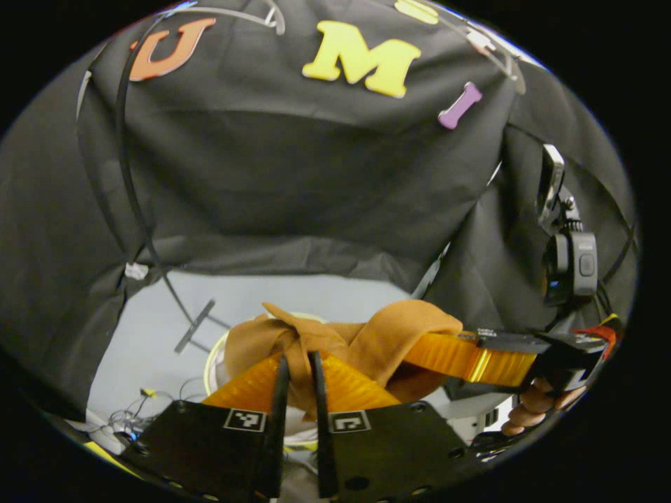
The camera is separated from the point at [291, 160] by 632 mm.
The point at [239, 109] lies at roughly 465 mm from the camera.
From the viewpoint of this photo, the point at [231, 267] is 996 mm away.
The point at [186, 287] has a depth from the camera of 952 mm.
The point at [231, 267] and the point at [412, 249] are 828 mm apart.
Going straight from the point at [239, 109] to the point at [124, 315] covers 1219 mm.
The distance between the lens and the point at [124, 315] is 742 mm.
